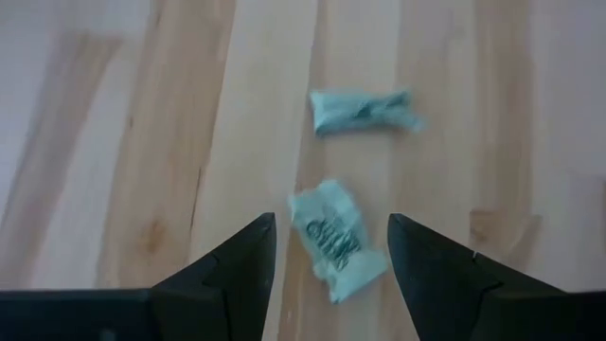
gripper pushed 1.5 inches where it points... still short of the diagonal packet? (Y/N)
N
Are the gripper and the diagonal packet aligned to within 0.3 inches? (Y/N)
N
